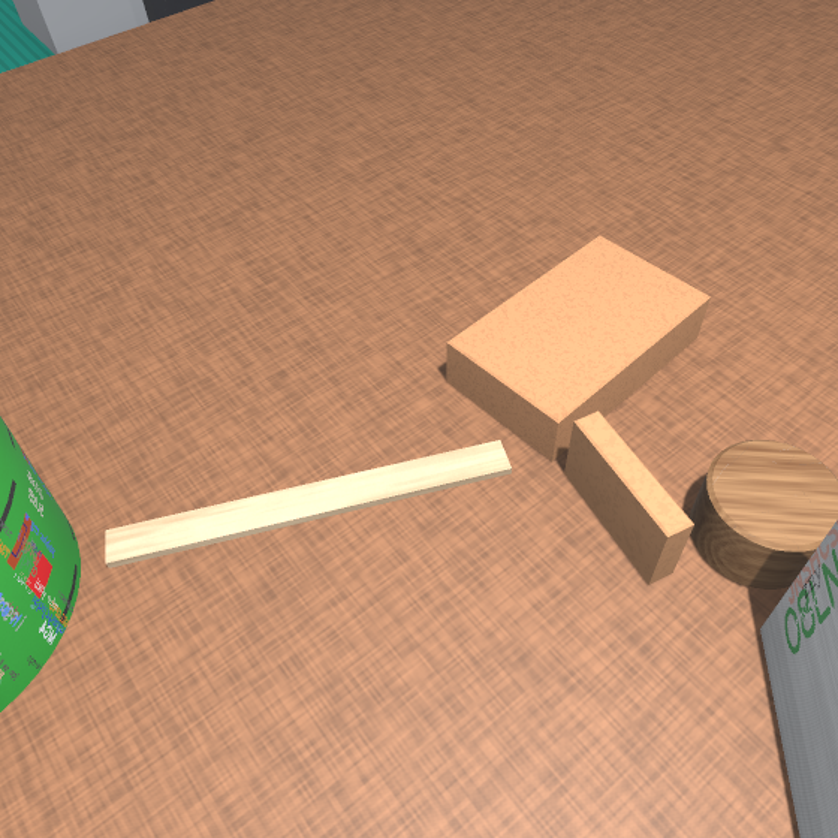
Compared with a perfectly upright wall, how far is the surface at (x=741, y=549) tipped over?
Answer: 0°
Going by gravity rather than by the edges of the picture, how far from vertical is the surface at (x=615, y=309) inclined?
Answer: 90°
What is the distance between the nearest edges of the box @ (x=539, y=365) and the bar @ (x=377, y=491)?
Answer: 0.3 inches
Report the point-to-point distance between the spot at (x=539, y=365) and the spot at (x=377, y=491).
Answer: 2.9 inches
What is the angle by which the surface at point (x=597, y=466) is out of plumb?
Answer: 0°
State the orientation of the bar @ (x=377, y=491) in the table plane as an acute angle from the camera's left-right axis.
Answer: 14°
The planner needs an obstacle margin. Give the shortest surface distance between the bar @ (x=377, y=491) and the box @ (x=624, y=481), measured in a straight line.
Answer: 0.8 inches
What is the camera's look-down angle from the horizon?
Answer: 51°
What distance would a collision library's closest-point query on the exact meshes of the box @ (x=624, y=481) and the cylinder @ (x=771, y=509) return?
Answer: 0.5 inches
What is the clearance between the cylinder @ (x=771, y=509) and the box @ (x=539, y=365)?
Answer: 1.8 inches
